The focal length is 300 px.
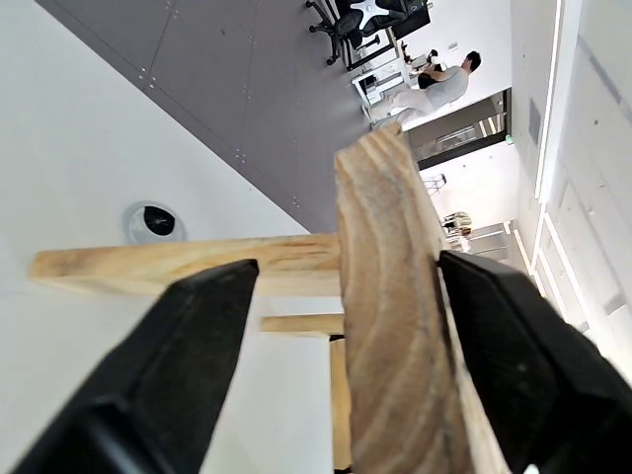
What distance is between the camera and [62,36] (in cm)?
23.4

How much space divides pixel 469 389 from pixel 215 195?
1.063ft

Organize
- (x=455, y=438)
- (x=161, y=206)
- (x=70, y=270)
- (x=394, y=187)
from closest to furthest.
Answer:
(x=455, y=438), (x=394, y=187), (x=70, y=270), (x=161, y=206)

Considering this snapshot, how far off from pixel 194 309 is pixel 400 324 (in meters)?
0.051

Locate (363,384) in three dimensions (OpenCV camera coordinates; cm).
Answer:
(0.8, 3.3, 7.5)

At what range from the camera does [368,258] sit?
0.092 m

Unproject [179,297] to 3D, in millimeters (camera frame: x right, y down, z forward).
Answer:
(-34, 10, 66)

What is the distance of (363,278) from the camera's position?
0.295 ft

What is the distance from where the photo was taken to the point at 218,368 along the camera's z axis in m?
0.073

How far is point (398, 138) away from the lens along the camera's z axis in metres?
0.112

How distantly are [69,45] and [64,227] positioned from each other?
0.153 m

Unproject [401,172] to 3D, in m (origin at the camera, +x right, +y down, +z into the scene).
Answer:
(0.024, -0.028, 0.102)

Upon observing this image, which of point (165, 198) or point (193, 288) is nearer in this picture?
point (193, 288)

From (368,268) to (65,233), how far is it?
232mm

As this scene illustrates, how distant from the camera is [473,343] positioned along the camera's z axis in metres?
0.075

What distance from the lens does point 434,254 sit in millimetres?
91

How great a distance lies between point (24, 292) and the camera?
0.597 ft

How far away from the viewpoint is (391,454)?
0.224 feet

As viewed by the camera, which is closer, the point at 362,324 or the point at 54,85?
the point at 362,324

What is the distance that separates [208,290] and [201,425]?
29 millimetres

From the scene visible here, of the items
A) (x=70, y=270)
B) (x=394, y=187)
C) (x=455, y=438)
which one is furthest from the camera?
(x=70, y=270)

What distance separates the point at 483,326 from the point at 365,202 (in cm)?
5.1

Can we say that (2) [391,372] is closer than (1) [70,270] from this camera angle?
Yes
